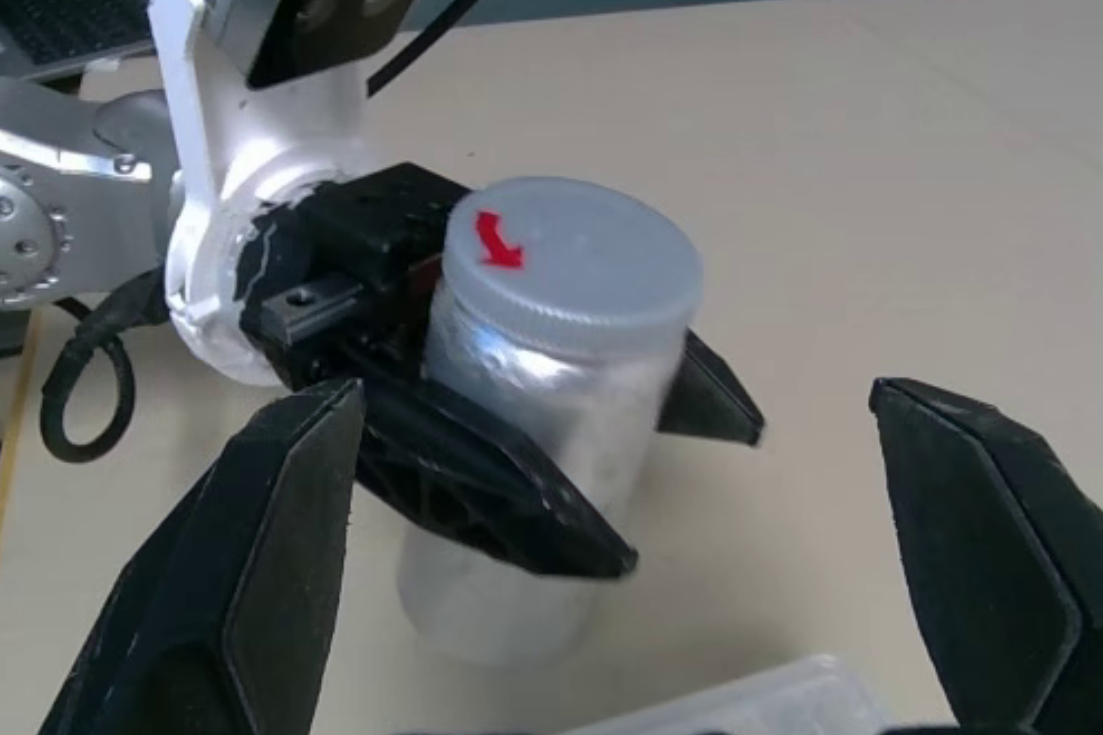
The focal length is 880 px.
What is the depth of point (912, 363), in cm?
38.7
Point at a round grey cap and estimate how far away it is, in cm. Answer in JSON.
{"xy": [557, 260], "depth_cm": 17.2}
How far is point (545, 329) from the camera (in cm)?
16.1
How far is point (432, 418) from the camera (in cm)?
17.4
